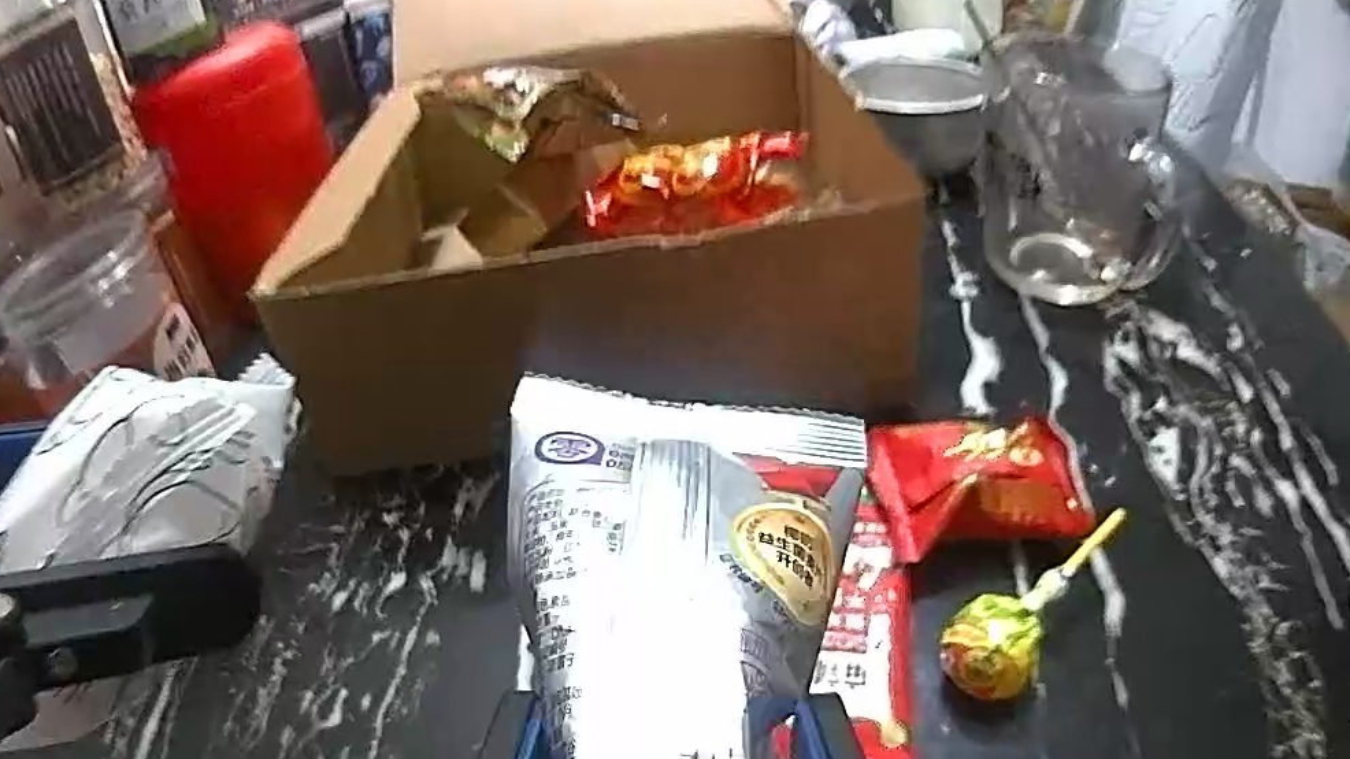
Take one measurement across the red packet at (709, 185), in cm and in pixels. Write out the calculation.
Actual size ≈ 9.8 cm
Opposite edges: (584, 202), (796, 174)
Size in pixels = √((796 − 584)² + (202 − 174)²) = 214 px
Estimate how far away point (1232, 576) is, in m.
0.24
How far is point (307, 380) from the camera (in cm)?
28.9
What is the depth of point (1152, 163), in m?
0.28
